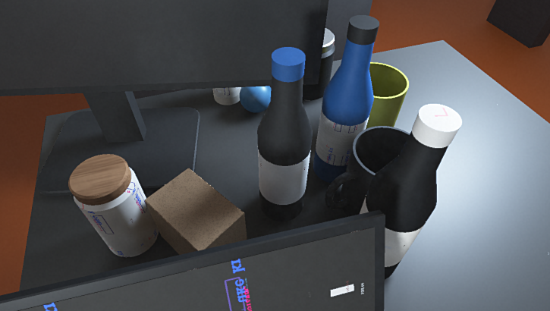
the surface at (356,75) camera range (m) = 0.373
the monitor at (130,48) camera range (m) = 0.405
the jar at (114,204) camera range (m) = 0.340
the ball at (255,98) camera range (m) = 0.555
